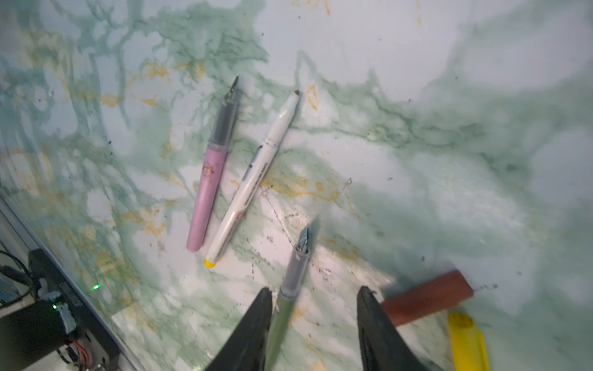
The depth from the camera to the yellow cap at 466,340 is 3.6 inches.
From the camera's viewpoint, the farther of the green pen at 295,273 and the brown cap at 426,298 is the green pen.
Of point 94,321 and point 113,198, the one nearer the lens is point 113,198.
